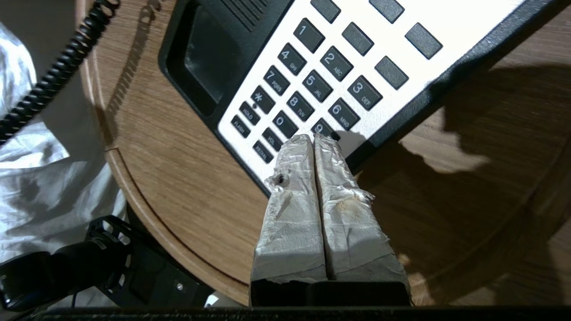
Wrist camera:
> Check if the surface at (297, 239) is closer to camera than the surface at (190, 64).
[1] Yes [2] No
1
> How far does the surface at (336, 257) lie from the point of view of this shot?
[1] 15 cm [2] 8 cm
2
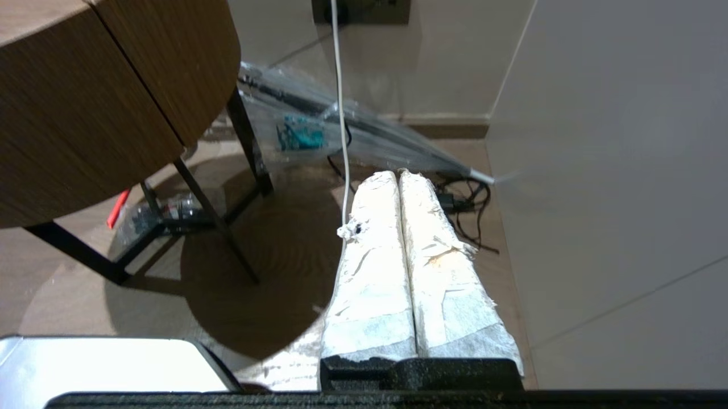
> How far does the surface at (306, 378) lie from the point of view of this shot?
[1] 47 cm [2] 69 cm
2
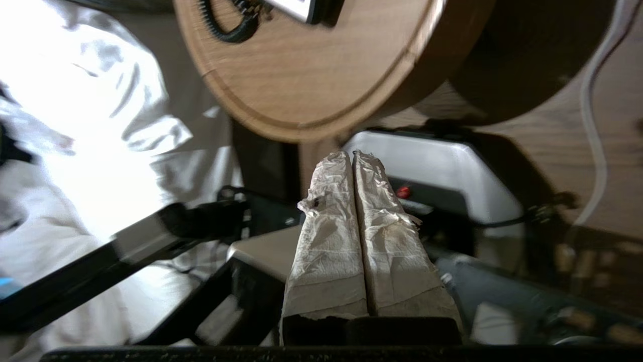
> How far does the surface at (35, 322) lie from the point of view of this shot?
[1] 44 cm [2] 94 cm [3] 202 cm [4] 433 cm
1
